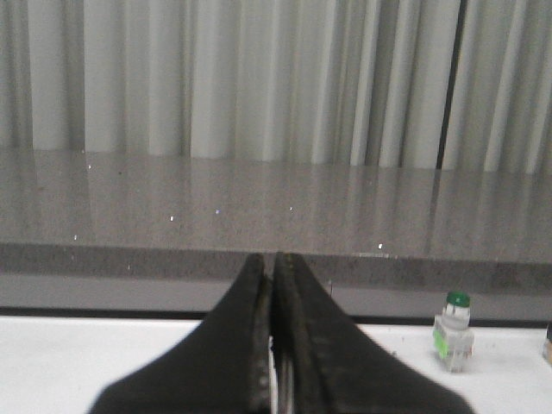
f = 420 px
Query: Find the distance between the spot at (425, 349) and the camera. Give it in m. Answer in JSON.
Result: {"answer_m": 0.505}
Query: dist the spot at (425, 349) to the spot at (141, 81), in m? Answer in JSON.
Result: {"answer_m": 0.912}
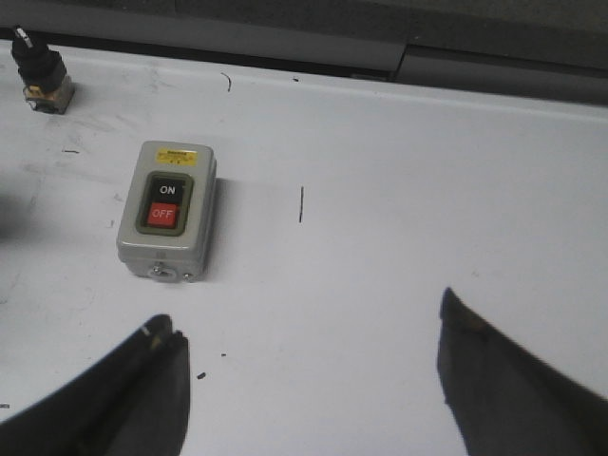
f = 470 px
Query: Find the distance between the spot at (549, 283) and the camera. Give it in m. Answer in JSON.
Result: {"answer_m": 0.394}
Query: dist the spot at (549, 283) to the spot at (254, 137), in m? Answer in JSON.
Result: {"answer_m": 0.288}
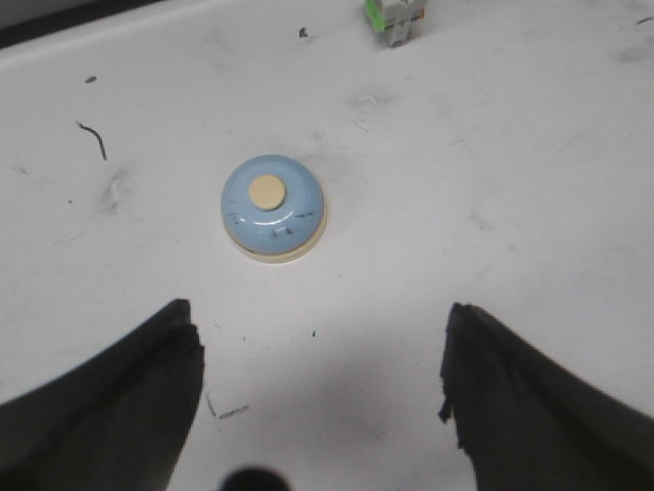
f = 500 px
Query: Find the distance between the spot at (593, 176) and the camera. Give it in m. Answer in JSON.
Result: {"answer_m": 0.310}
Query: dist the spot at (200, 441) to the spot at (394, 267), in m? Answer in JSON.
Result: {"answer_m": 0.144}
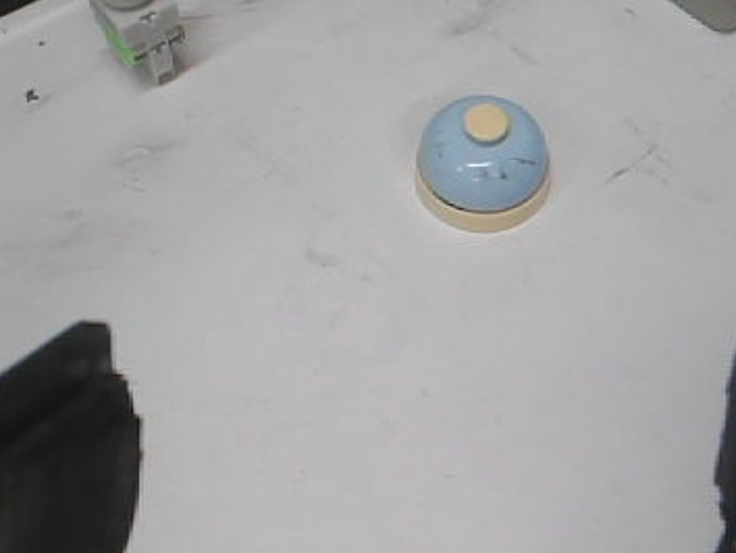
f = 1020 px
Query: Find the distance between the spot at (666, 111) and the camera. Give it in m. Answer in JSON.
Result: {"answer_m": 0.488}
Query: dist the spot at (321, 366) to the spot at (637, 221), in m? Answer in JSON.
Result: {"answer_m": 0.157}
